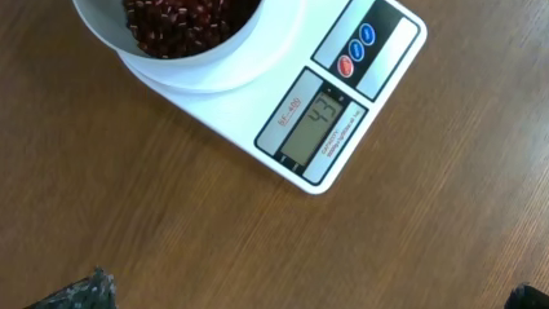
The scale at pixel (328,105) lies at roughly 29.9 centimeters from the camera.
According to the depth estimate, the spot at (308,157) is 29.7 centimeters from the camera.
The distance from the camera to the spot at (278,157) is 29.7 centimeters.
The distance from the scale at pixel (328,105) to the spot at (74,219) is 20.7 centimeters.
